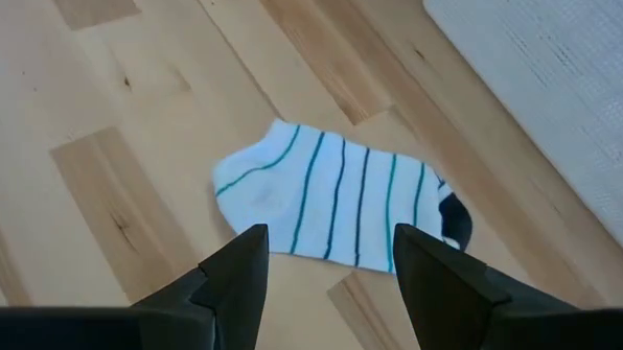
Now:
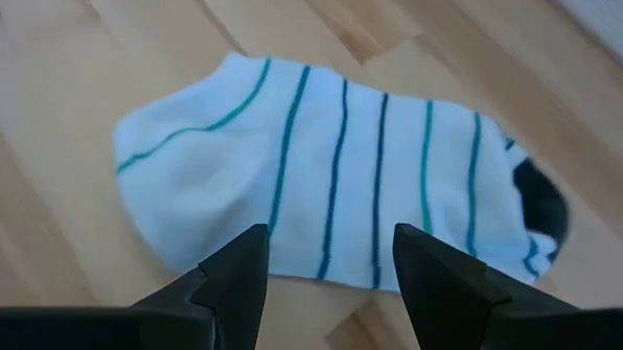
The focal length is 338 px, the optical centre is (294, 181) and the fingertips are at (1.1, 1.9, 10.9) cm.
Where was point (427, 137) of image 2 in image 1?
[391, 178]
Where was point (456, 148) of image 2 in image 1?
[408, 186]
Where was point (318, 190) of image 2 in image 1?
[326, 207]
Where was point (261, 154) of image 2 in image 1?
[293, 185]
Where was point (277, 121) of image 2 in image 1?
[303, 165]
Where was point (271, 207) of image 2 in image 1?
[298, 216]
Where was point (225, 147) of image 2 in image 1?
[274, 180]
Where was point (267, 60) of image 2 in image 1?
[297, 125]
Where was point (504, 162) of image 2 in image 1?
[436, 196]
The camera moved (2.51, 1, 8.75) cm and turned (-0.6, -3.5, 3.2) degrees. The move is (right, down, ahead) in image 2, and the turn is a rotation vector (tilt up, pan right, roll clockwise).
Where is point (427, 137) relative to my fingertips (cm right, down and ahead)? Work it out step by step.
Match in image 1: (391, 178)
Lens distortion: small
Without the rotation = (391, 178) rotated by (0.6, 3.5, -3.2) degrees = (413, 168)
Shift in y = 168 − 137 = 31 px
Pixels from centre = 168 − 181 = -13 px
Depth = (focal length × move down − pixels from centre × move ahead) / shift = (338 × 1 − (-13) × 8.75) / 31 = (338 − (-113.75)) / 31 = 451.75 / 31 = 14.6 cm
Right of the camera = (x − centre x) × depth / focal length = (427 − 294) × 14.6 / 338 = 5.7 cm
Down from the camera = (y − centre y) × depth / focal length = (137 − 181) × 14.6 / 338 = -1.9 cm
From the fingertips = (right, down, depth) − fingertips = (5.7, -1.9, 14.6) − (1.1, 1.9, 10.9) = (4.6, -3.8, 3.7) cm
Would closing now pinch that exact spot? no
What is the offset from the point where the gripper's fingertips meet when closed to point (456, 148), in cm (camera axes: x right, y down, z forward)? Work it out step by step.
Match in image 1: (408, 186)
Lens distortion: small
Without the rotation = (408, 186) rotated by (0.6, 3.5, -3.2) degrees = (432, 175)
Shift in y = 175 − 148 = 27 px
Pixels from centre = 175 − 181 = -6 px
Depth = (focal length × move down − pixels from centre × move ahead) / shift = (338 × 1 − (-6) × 8.75) / 27 = (338 − (-52.5)) / 27 = 390.5 / 27 = 14.5 cm
Right of the camera = (x − centre x) × depth / focal length = (456 − 294) × 14.5 / 338 = 6.9 cm
Down from the camera = (y − centre y) × depth / focal length = (148 − 181) × 14.5 / 338 = -1.4 cm
From the fingertips = (right, down, depth) − fingertips = (6.9, -1.4, 14.5) − (1.1, 1.9, 10.9) = (5.8, -3.3, 3.6) cm
Would closing now pinch that exact spot? no
